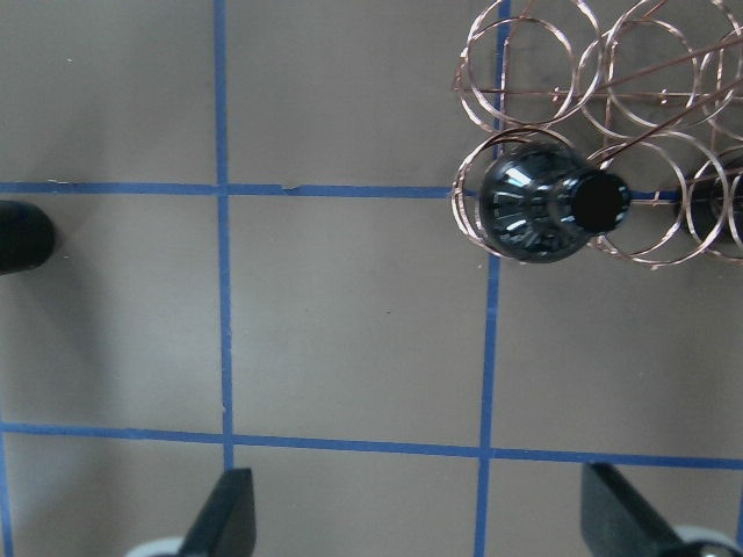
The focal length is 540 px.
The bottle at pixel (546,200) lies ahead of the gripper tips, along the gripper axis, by 10.3 cm.
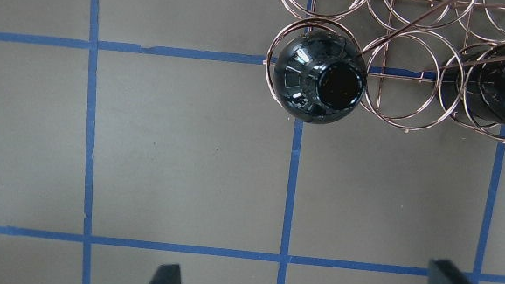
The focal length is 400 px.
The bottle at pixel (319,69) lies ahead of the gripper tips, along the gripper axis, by 6.7 cm.
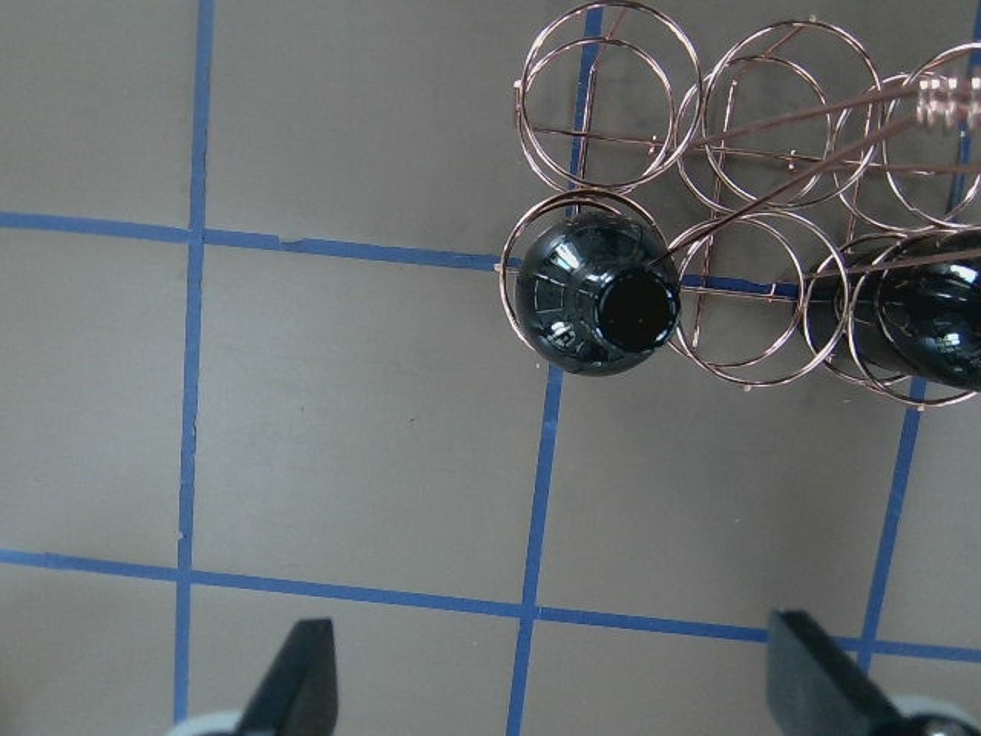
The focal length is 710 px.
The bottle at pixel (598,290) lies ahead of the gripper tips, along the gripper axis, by 6.0 cm.
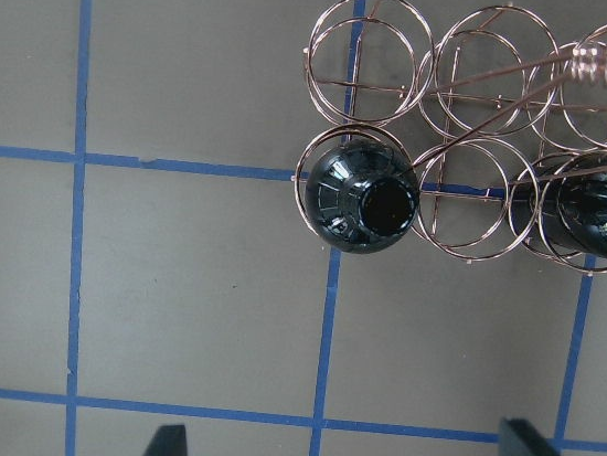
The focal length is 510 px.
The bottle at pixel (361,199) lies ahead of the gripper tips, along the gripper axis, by 6.7 cm.
